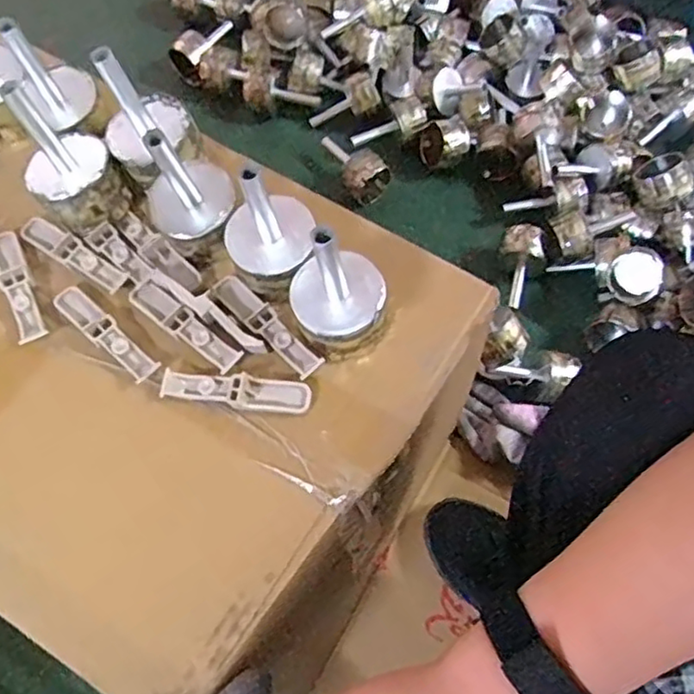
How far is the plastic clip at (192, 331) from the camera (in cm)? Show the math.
Edges: (134, 287), (236, 364)
Real size ≈ 8.9 cm
Size in pixels = sqrt((236 - 134)^2 + (364 - 287)^2) = 128 px
Focal length ≈ 660 px
Distance = focal length * real size / size in pixels = 660 * 8.9 / 128 = 45.9 cm
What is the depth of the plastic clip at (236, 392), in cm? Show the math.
Edges: (162, 378), (311, 403)
Real size ≈ 10.1 cm
Size in pixels = sqrt((311 - 162)^2 + (403 - 378)^2) = 151 px
Distance = focal length * real size / size in pixels = 660 * 10.1 / 151 = 44.1 cm
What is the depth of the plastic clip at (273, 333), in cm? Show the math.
Edges: (217, 281), (318, 369)
Real size ≈ 9.3 cm
Size in pixels = sqrt((318 - 217)^2 + (369 - 281)^2) = 134 px
Distance = focal length * real size / size in pixels = 660 * 9.3 / 134 = 45.8 cm
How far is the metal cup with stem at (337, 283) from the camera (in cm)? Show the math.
Edges: (328, 228), (329, 354)
Real size ≈ 7.9 cm
Size in pixels = sqrt((329 - 328)^2 + (354 - 228)^2) = 126 px
Distance = focal length * real size / size in pixels = 660 * 7.9 / 126 = 41.4 cm
